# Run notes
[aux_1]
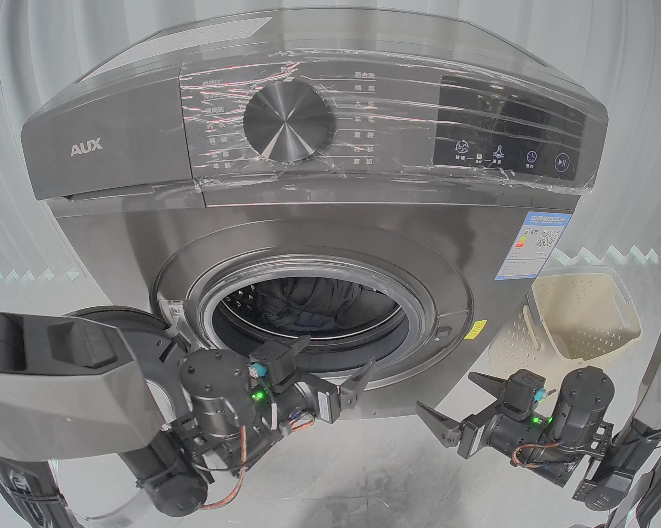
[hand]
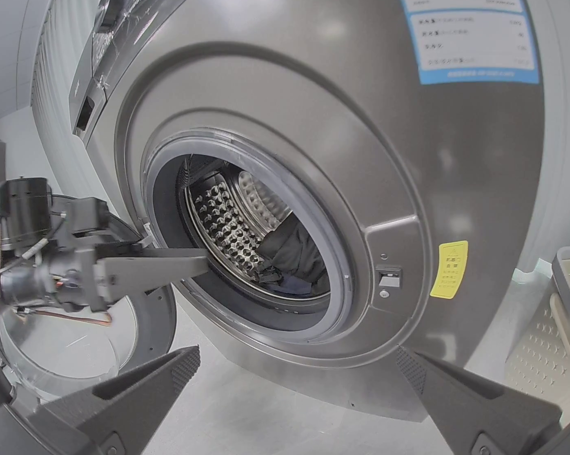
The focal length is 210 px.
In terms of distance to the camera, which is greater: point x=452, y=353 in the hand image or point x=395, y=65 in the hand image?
point x=452, y=353 in the hand image
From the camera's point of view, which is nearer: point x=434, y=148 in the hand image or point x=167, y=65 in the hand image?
point x=434, y=148 in the hand image
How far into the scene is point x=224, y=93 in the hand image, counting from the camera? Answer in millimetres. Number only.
146
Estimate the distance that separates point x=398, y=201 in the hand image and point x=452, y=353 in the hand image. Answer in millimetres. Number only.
186
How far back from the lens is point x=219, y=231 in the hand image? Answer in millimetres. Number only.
544
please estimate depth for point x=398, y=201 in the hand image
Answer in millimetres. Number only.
128
